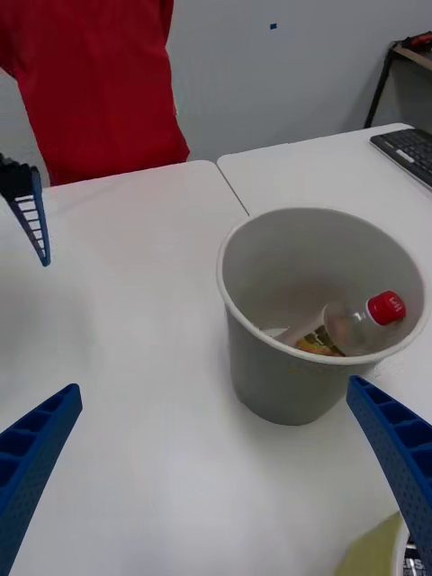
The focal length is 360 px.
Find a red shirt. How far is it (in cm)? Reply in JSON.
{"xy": [100, 82], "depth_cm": 76.6}
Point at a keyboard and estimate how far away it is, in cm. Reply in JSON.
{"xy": [409, 148], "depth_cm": 91.8}
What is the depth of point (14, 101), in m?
1.34
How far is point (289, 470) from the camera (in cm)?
44.2
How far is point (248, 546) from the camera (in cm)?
39.0
